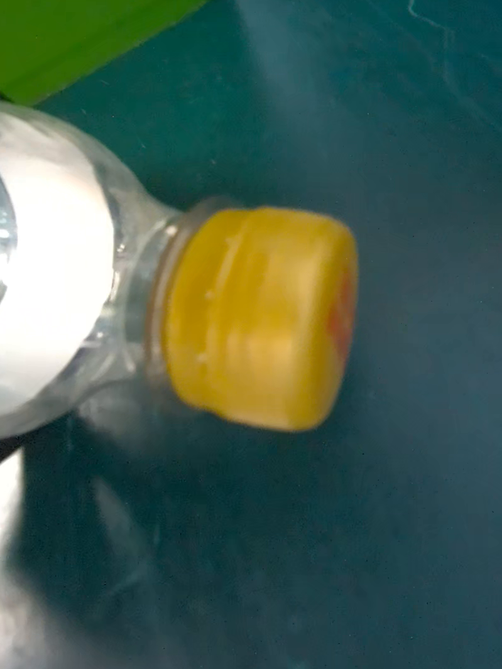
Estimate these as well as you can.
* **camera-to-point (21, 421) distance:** 7.5 centimetres
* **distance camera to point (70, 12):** 12.8 centimetres
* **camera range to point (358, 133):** 10.8 centimetres
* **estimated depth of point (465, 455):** 7.7 centimetres
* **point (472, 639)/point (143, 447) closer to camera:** Point (472, 639)
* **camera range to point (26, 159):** 6.2 centimetres
